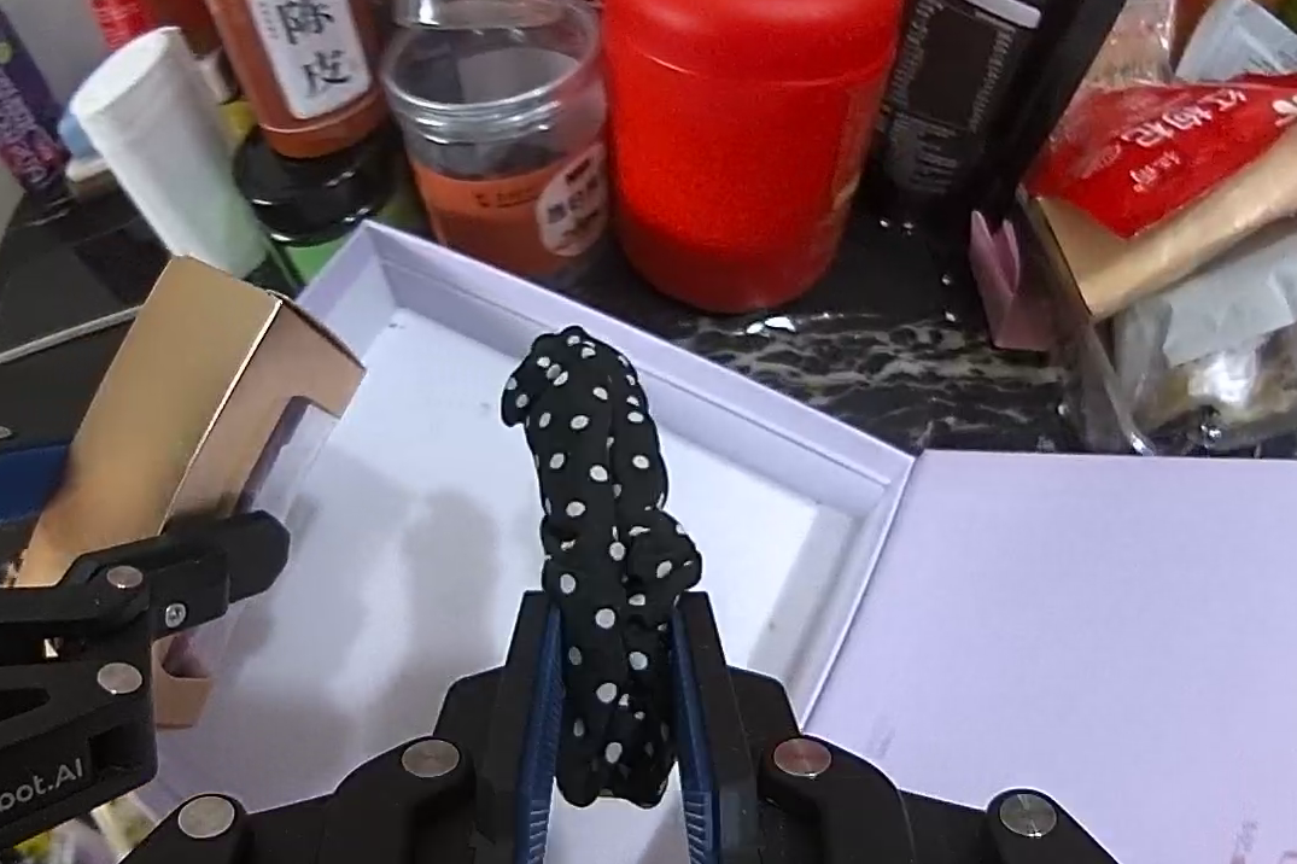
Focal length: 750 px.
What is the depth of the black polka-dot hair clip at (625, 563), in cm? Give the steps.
Actual size ≈ 2.6 cm
Edge pixels: (543, 576), (697, 553)
Apparent size = √((697 − 543)² + (576 − 553)²) = 156 px
Depth = focal length × actual size / apparent size = 750 × 2.6 / 156 = 12.5 cm
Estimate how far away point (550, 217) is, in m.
0.282
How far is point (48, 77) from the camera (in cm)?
34.8
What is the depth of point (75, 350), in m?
0.327
